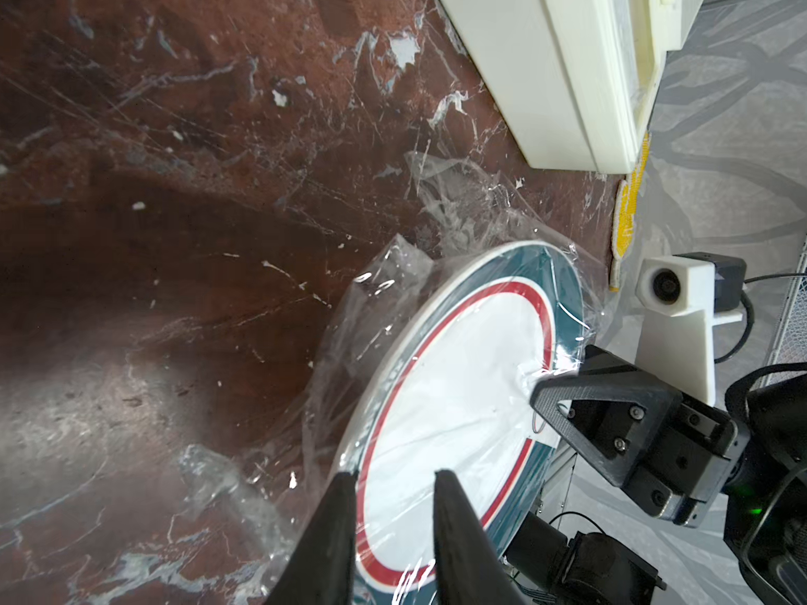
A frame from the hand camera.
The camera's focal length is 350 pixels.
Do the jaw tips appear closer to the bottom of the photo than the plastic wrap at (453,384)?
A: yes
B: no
A: yes
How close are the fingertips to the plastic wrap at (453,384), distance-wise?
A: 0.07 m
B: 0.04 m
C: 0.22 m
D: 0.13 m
A: 0.07 m
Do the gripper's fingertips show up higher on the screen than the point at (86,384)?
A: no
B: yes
A: no
